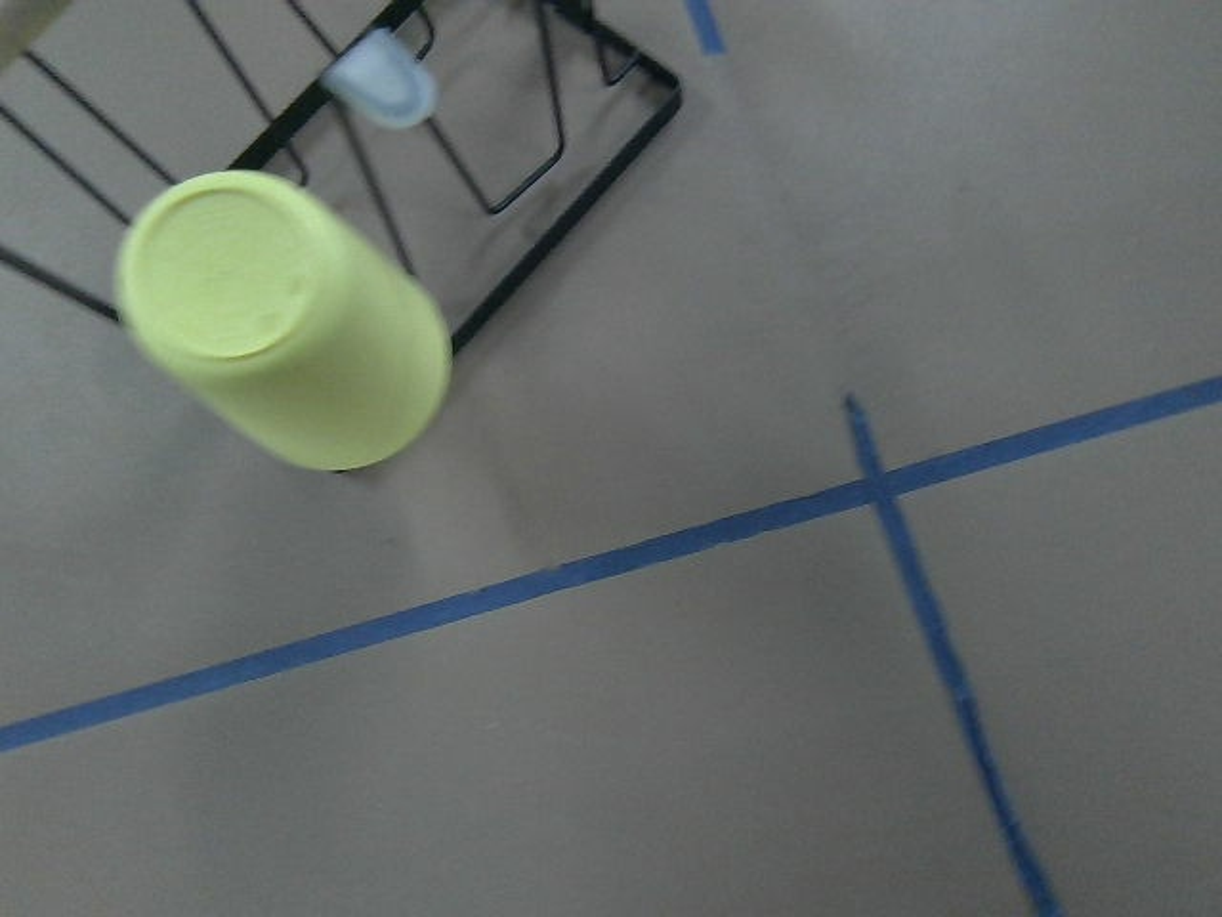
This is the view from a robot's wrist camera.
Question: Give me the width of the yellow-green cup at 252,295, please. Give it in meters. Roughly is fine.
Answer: My estimate is 0.06 m.

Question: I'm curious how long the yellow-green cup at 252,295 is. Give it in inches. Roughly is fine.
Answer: Approximately 4 in.

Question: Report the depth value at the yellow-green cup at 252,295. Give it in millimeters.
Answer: It's about 225 mm away.

